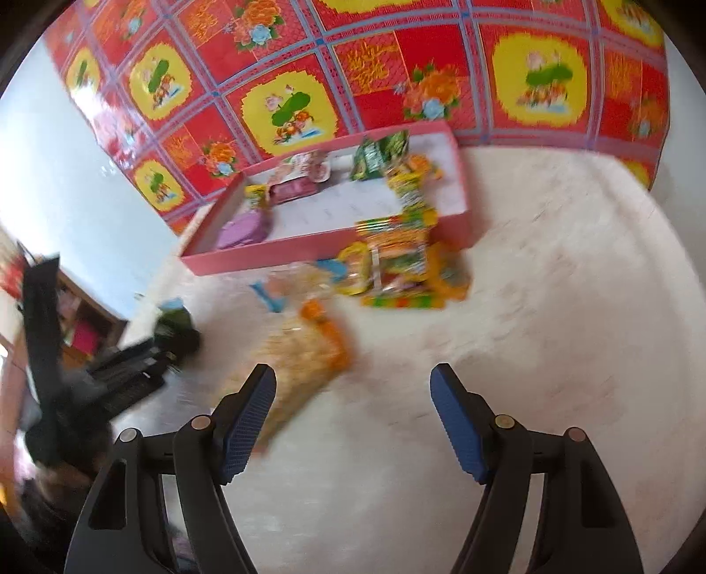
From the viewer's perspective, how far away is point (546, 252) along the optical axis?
0.154 m

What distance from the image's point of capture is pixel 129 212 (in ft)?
1.545

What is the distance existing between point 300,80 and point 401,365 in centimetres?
30.1

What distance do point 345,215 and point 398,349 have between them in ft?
0.457

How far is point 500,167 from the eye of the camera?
22.1 centimetres

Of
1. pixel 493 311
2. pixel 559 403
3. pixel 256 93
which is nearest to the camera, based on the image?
pixel 559 403

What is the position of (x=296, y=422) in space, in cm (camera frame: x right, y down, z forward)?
(-3.4, 7.7, 15.0)

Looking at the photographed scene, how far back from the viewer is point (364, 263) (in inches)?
6.57

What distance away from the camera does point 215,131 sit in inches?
11.34

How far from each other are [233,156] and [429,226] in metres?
0.316

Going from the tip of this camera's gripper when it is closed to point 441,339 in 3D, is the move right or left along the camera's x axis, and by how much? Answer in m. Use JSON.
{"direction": "right", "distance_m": 0.050}

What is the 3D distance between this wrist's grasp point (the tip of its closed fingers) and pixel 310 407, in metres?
0.047

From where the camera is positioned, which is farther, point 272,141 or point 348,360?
point 272,141

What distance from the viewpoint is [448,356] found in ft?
0.469

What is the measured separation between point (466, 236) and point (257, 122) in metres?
0.287

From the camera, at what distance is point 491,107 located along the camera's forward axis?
21.2cm

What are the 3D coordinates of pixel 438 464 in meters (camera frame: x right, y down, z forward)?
(0.043, 0.084, 0.112)

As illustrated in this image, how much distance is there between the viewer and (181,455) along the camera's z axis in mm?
53

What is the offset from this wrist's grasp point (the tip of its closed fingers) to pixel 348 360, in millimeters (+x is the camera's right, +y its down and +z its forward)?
(-4, 2, 31)

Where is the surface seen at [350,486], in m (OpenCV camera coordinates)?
(-0.002, 0.102, 0.119)

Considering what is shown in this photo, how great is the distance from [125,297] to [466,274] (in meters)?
1.399

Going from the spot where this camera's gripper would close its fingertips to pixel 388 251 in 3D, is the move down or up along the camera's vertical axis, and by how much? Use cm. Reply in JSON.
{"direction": "up", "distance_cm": 6.3}

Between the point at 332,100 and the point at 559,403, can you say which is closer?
the point at 559,403

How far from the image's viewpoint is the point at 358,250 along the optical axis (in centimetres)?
17.9

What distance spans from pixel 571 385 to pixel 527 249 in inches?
3.88

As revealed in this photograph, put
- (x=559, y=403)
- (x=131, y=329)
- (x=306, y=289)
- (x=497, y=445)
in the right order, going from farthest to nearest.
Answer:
(x=131, y=329) → (x=306, y=289) → (x=559, y=403) → (x=497, y=445)

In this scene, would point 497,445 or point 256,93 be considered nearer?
point 497,445
